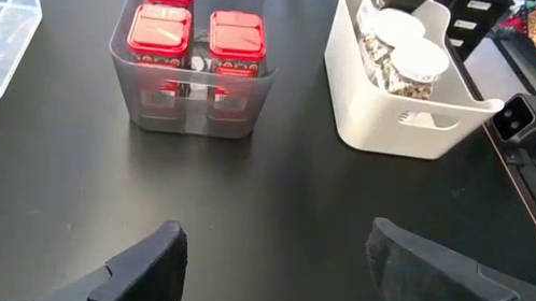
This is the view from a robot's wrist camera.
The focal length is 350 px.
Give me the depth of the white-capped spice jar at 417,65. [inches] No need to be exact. 11 in.
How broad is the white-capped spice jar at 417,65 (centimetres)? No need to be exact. 4 cm.
